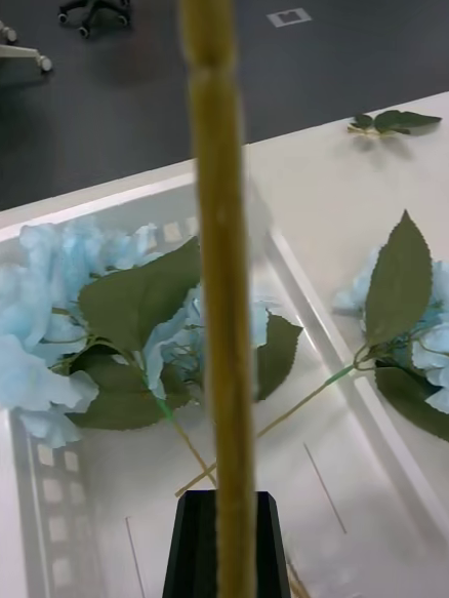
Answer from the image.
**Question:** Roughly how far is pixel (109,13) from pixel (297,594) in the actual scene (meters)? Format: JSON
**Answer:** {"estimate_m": 2.908}

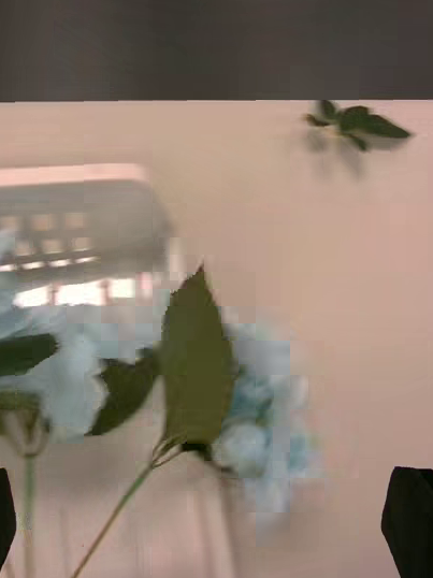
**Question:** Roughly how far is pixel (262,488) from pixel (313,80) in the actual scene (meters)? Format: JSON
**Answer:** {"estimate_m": 1.598}

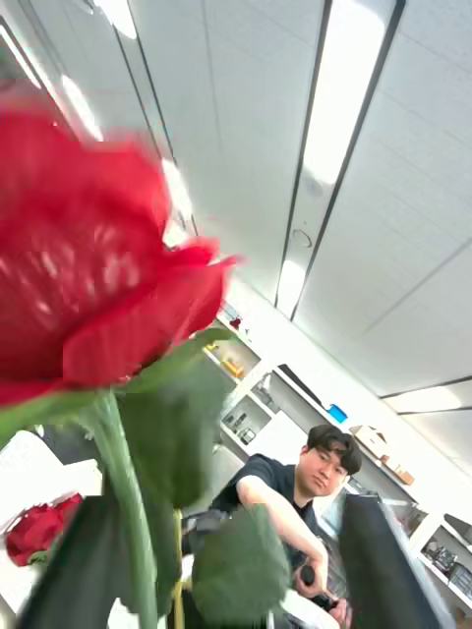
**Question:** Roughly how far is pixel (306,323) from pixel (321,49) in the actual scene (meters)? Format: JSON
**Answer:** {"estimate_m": 4.223}

